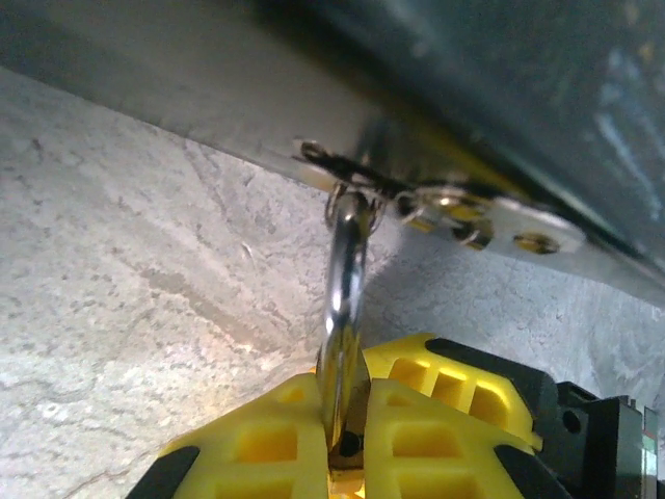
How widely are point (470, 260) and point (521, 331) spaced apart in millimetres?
78

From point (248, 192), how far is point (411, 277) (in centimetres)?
7.6

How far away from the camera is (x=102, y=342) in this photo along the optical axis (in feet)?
0.306

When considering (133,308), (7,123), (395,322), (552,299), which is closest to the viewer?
(7,123)

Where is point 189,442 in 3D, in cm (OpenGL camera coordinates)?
(-2.4, -3.1, -6.5)

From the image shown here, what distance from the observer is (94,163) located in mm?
84

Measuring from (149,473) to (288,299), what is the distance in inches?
2.73

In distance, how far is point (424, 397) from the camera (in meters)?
0.079

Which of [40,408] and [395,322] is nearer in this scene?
[40,408]

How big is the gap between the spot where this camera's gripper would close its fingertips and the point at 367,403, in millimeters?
16

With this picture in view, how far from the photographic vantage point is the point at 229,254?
108 millimetres

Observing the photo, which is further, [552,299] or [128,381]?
[552,299]

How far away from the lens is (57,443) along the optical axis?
0.093 meters

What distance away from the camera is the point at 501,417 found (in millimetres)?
112

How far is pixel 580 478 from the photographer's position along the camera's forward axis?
0.110 meters

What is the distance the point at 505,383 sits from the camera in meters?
0.116

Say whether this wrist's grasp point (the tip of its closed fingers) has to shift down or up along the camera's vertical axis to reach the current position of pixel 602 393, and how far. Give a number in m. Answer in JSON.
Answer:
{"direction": "down", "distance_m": 0.093}

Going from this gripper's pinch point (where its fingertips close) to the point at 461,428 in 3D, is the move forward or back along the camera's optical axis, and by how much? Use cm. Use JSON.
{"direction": "back", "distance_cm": 2.5}

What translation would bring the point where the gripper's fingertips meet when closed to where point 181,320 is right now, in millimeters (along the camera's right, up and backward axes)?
(-41, 17, -11)

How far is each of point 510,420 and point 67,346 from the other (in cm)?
11.2

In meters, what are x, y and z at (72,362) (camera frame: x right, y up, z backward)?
(-0.059, -0.025, -0.090)

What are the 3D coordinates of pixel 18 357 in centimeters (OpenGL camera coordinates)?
(-6.6, -2.2, -8.4)

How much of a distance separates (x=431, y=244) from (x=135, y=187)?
0.108 metres

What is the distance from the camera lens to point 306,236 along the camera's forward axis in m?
0.122

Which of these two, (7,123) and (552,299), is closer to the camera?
(7,123)

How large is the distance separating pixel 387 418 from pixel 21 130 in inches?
3.37

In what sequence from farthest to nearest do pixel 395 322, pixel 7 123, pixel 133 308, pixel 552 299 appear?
1. pixel 552 299
2. pixel 395 322
3. pixel 133 308
4. pixel 7 123
